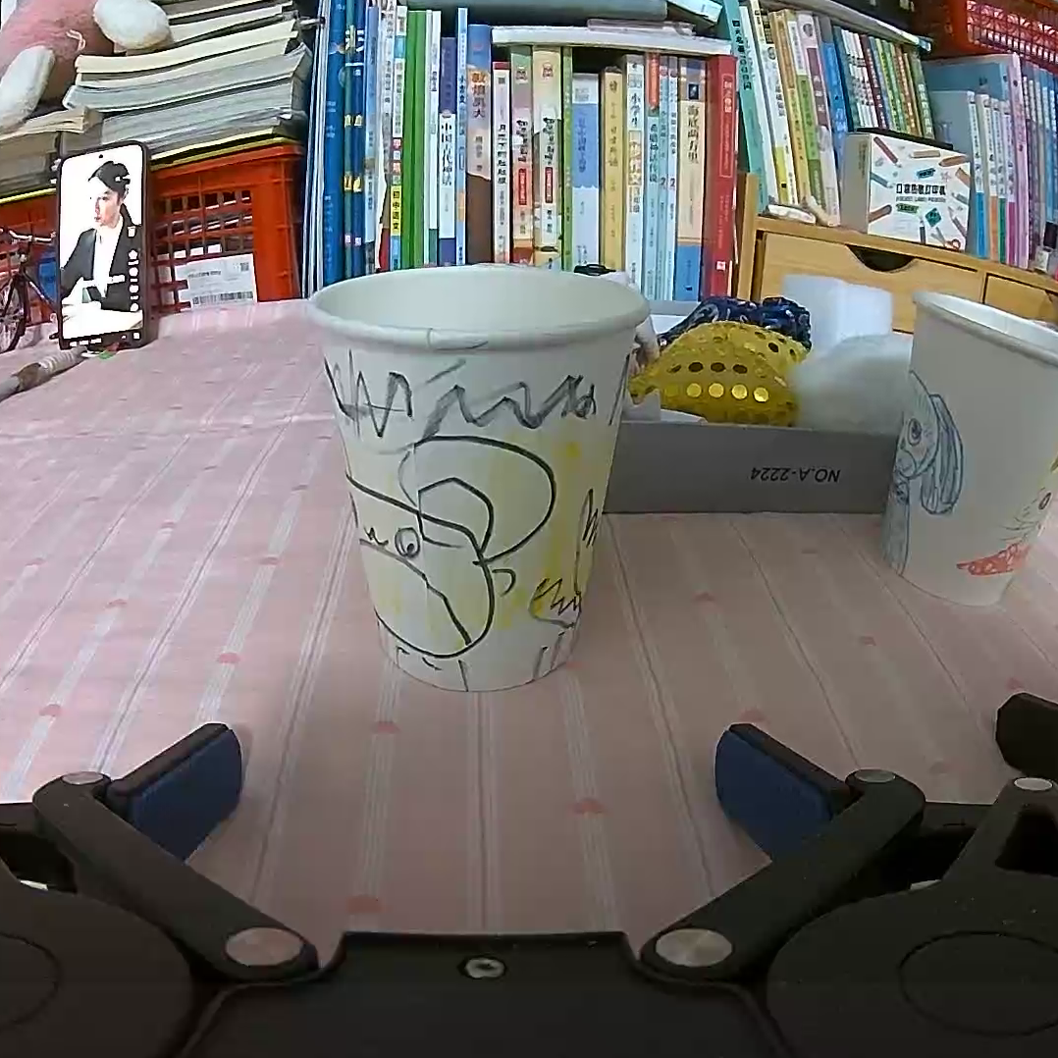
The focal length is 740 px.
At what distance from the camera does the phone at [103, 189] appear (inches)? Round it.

Around 17 inches.

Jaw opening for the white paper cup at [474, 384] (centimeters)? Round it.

Approximately 6 centimeters.

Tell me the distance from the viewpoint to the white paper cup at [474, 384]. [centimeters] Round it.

Depth: 13 centimeters.

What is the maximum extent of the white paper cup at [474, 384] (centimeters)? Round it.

Around 10 centimeters, longest side.

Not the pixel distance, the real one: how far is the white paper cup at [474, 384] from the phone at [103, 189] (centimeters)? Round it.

Somewhere around 49 centimeters.

